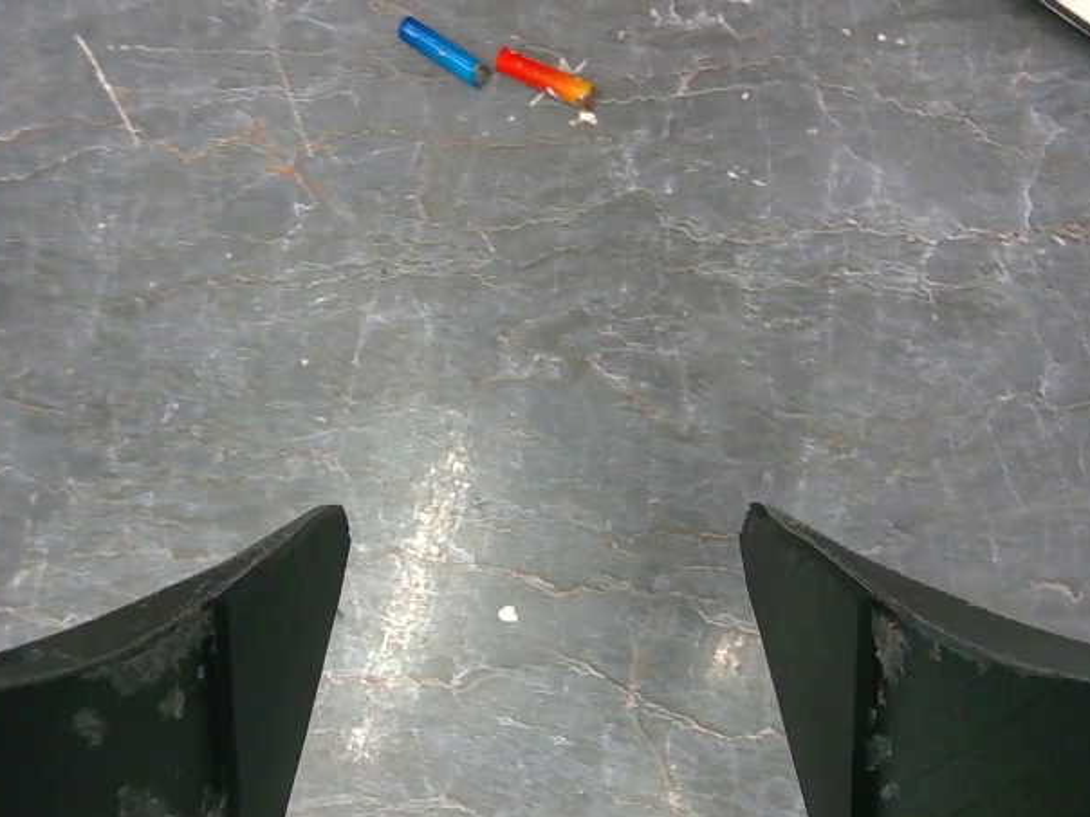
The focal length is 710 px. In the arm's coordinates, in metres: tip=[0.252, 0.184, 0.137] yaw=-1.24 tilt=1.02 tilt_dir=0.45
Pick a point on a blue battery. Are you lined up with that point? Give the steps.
Blue battery: at (415, 35)
Going straight down, the gripper lands at: (603, 521)
Error right in the picture: about -0.074 m
Error up in the picture: about 0.203 m
Picture right, in the arm's axes = (cos(yaw), sin(yaw)) = (cos(-1.24), sin(-1.24)) = (0.325, -0.946)
Picture up, in the arm's axes = (-sin(yaw), cos(yaw)) = (0.946, 0.325)
Move = error right * picture right + error up * picture up = -0.074 * (0.325, -0.946) + 0.203 * (0.946, 0.325) = (0.168, 0.136) m
Target = tip + move = (0.252, 0.184) + (0.168, 0.136) = (0.420, 0.320) m
Length of the move = sqrt(0.168^2 + 0.136^2) = 0.216 m
Lined up (within 0.02 m)? 0.216 >= 0.02, so no
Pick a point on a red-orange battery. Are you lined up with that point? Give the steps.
Red-orange battery: at (547, 80)
Going straight down, the gripper lands at: (603, 521)
Error right in the picture: about -0.018 m
Error up in the picture: about 0.178 m
Picture right, in the arm's axes = (cos(yaw), sin(yaw)) = (cos(-1.24), sin(-1.24)) = (0.325, -0.946)
Picture up, in the arm's axes = (-sin(yaw), cos(yaw)) = (0.946, 0.325)
Move = error right * picture right + error up * picture up = -0.018 * (0.325, -0.946) + 0.178 * (0.946, 0.325) = (0.163, 0.075) m
Target = tip + move = (0.252, 0.184) + (0.163, 0.075) = (0.415, 0.259) m
Length of the move = sqrt(0.163^2 + 0.075^2) = 0.179 m
Lined up (within 0.02 m)? 0.179 >= 0.02, so no
